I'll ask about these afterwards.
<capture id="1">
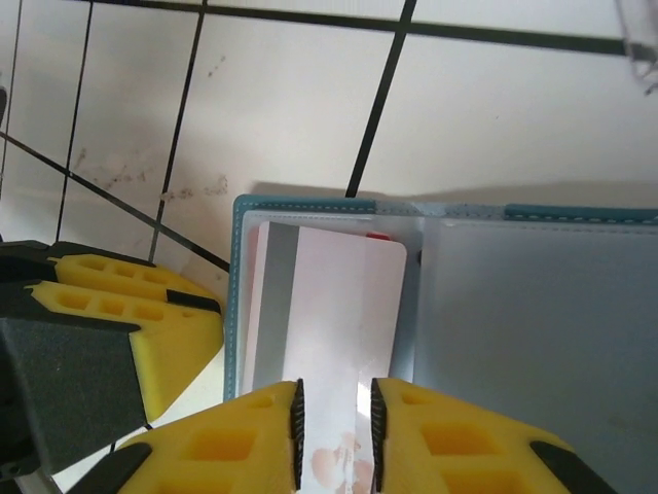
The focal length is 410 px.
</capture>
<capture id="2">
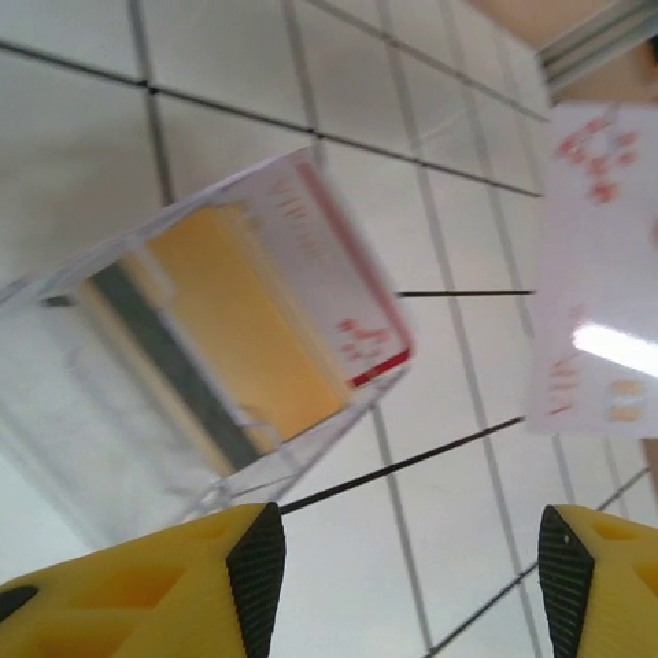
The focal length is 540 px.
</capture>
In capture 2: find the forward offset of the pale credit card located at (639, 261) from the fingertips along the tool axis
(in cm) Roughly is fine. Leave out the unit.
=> 6
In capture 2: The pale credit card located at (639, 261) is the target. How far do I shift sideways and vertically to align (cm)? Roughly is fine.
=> 6 right / 3 up
